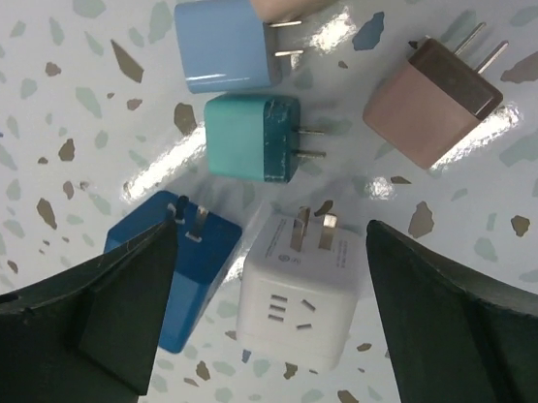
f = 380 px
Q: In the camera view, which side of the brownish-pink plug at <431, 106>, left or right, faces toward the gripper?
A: Left
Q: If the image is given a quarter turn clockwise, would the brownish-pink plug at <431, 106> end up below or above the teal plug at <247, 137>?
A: Below
